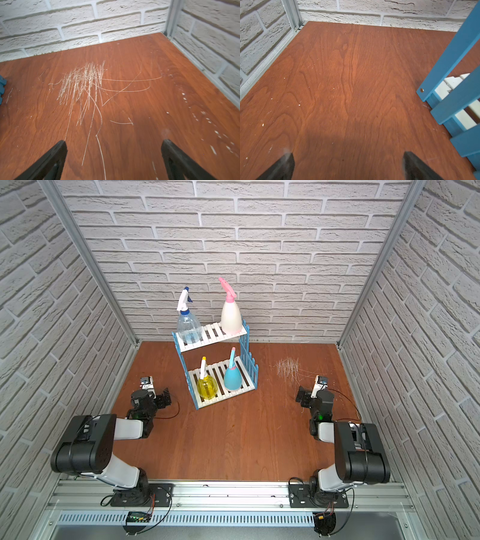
Determine the lateral and vertical displacement of the end effector required to align it with the rack at pixel (x=473, y=91) in the gripper's frame. I need it in millimeters. -> Needs 130 millimetres to the right and 32 millimetres up to point at the rack at pixel (x=473, y=91).
Tell me how far into the scene the rack at pixel (x=473, y=91) sits, measured from the camera. I need it in millimeters. -> Roughly 122 millimetres from the viewpoint.
